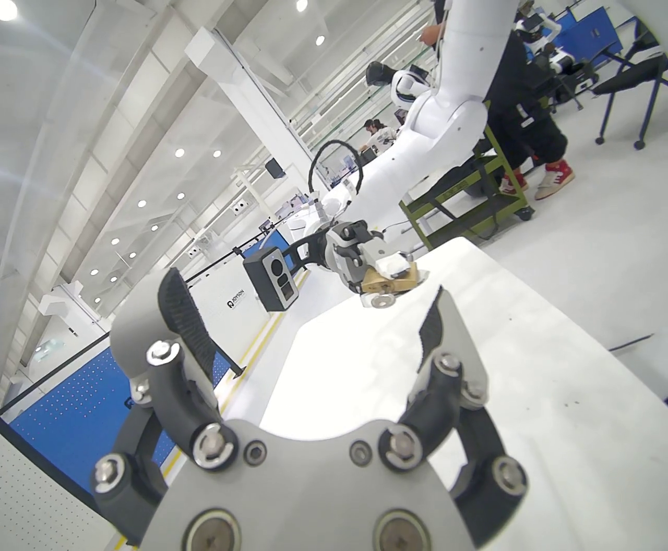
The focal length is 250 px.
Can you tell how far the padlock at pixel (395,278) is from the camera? The distance between the lens and the padlock at pixel (395,278) is 0.7 feet.
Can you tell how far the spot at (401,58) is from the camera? The image puts the spot at (401,58) at a depth of 14.2 feet.
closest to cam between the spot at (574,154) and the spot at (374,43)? Of the spot at (574,154) and the spot at (374,43), nearest the camera position is the spot at (574,154).
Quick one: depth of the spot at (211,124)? Along the camera's viewing axis, the spot at (211,124) is 14.0 feet out.
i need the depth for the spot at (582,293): The spot at (582,293) sits 3.1 feet from the camera.
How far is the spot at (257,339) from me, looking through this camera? The spot at (257,339) is at a depth of 10.4 feet.
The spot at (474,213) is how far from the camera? The distance between the lens and the spot at (474,213) is 5.9 feet.
